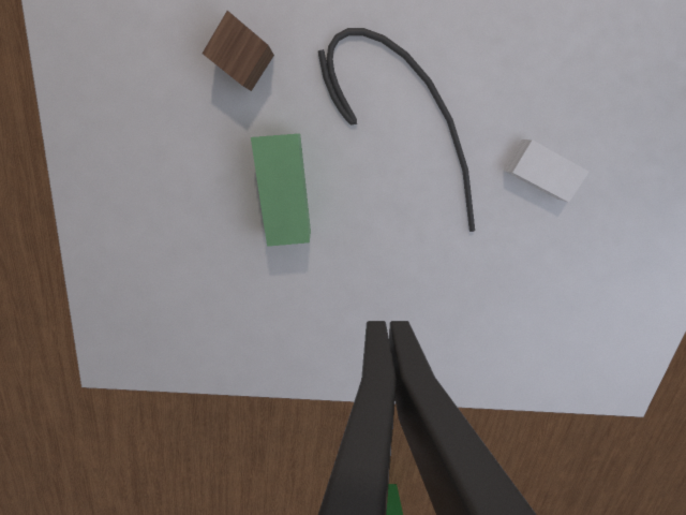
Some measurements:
How far is pixel (135, 349) from where the picture was taken? Tell me briefly.
Approximately 41.0 cm.
Tell me the distance between the camera and the cube at (238, 52). Tell me briefly.
Depth: 28.3 cm.
Looking at this photo, what's the depth of the block at (282, 189)? Tell me briefly.
Approximately 31.7 cm.
